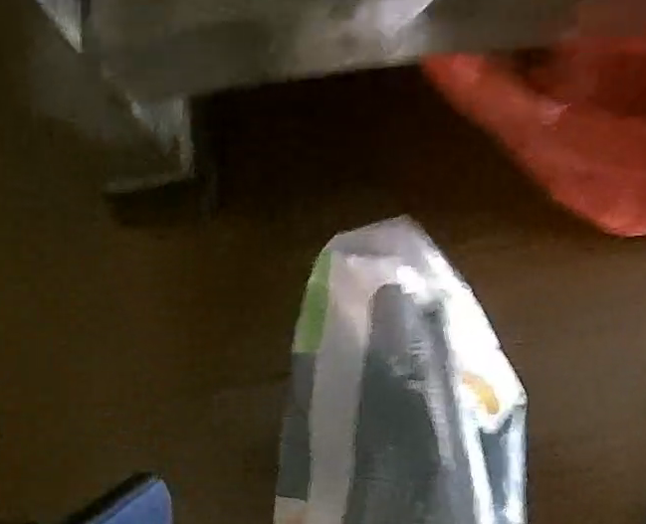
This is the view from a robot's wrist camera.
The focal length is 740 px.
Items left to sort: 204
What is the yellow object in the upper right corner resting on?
The object in the upper right corner is red, not yellow, and it appears to be on a dark brown surface.
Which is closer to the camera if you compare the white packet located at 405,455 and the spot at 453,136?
The white packet located at 405,455
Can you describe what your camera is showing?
A shiny packet in white, grey and green lies on a dark brown surface, with a red object at the upper right, a greyish object along the top and part of a blue object at the bottom left.
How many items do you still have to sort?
I still have 204 items to sort.
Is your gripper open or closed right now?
I can't tell, because I can't clearly make out my gripper's jaws in this view.
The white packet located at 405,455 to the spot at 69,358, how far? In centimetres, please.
Around 12.0 cm
